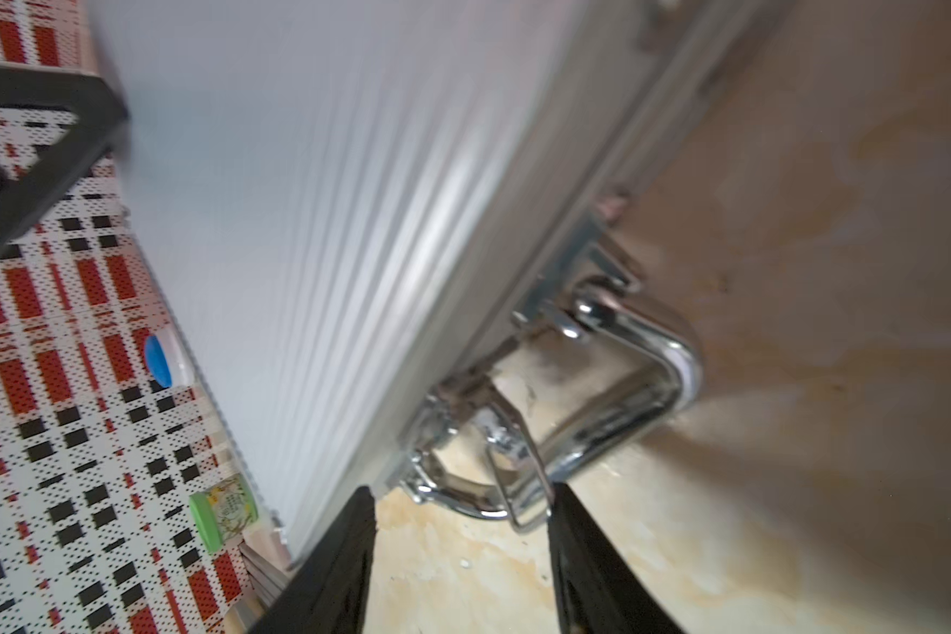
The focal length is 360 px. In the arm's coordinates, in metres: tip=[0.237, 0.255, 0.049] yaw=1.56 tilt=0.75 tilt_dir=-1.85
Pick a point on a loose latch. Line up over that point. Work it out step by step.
Loose latch: pixel (518, 479)
Spot straight below the gripper: (530, 441)
Error right in the picture ≈ 0.000 m
Error up in the picture ≈ -0.010 m
Picture right, in the arm's axes = (cos(yaw), sin(yaw)) = (cos(1.56), sin(1.56)) = (0.011, 1.000)
Picture up, in the arm's axes = (-sin(yaw), cos(yaw)) = (-1.000, 0.011)
Move = error right × picture right + error up × picture up = 0.000 × (0.011, 1.000) + (-0.010) × (-1.000, 0.011) = (0.010, 0.000) m
Target = tip + move = (0.237, 0.255) + (0.010, 0.000) = (0.247, 0.255) m
Length of the move = √(0.010² + 0.000²) = 0.010 m
Lined up before moving (within 0.02 m)? 0.010 < 0.02, so yes
